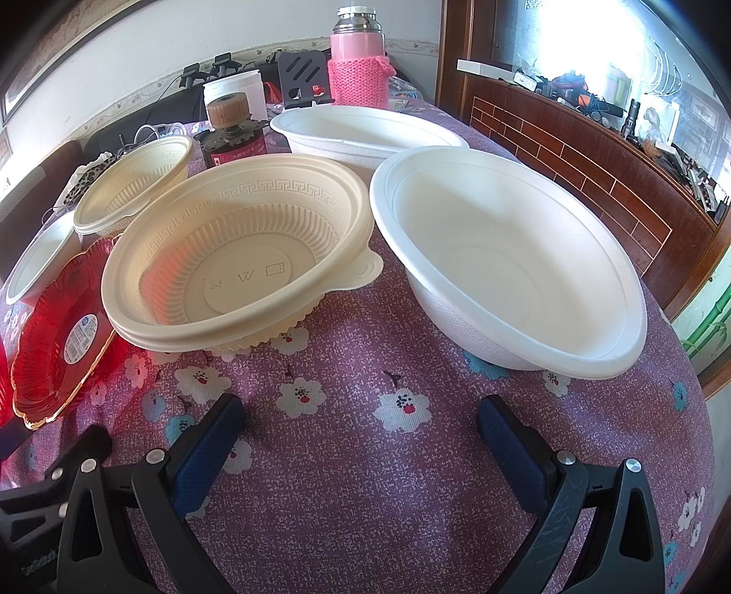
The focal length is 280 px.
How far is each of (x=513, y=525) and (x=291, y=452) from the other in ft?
0.316

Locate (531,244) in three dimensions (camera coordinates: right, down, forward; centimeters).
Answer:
(10.9, -4.5, 15.1)

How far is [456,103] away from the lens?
1.049 m

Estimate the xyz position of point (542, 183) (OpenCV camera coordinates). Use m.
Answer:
(0.117, -0.085, 0.139)

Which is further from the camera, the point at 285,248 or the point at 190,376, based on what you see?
the point at 285,248

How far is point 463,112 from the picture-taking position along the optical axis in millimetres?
1026

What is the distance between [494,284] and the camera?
14.0cm

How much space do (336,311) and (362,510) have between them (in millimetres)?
92

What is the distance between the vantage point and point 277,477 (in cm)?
9.2

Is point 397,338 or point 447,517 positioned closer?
point 447,517

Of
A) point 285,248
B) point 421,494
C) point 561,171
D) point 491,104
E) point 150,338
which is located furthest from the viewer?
point 491,104

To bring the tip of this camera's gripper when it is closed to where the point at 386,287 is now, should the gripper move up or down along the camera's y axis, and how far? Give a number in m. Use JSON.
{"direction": "up", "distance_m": 0.051}

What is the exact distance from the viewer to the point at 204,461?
2.58 inches

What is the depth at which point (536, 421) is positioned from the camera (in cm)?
10.2

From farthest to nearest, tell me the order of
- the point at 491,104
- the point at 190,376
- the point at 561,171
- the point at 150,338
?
the point at 491,104 → the point at 561,171 → the point at 190,376 → the point at 150,338

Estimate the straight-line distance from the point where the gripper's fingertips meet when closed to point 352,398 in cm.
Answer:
1.7

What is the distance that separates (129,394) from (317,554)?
4.59 inches

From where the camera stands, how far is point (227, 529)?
7.5 cm

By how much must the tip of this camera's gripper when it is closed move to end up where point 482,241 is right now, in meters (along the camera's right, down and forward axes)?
(0.072, -0.081, 0.025)

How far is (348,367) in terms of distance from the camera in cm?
12.1

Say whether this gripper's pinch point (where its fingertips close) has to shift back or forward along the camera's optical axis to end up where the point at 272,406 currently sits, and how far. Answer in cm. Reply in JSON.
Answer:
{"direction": "back", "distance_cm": 2.0}

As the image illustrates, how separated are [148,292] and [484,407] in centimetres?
14.9

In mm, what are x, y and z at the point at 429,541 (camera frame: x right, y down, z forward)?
(25, 84, 76)

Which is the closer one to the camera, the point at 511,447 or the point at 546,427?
the point at 511,447

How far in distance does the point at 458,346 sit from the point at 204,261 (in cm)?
14.0

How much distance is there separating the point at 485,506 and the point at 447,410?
0.149 ft

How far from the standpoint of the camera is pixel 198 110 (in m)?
0.894
